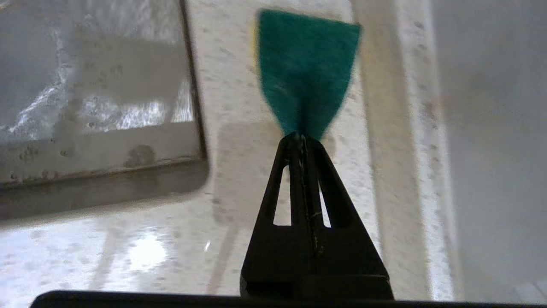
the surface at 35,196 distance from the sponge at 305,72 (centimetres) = 16.7
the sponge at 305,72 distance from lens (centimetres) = 14.7
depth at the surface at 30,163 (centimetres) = 15.9
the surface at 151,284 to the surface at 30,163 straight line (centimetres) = 9.9
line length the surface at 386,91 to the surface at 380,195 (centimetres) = 6.6
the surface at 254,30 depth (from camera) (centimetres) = 17.5
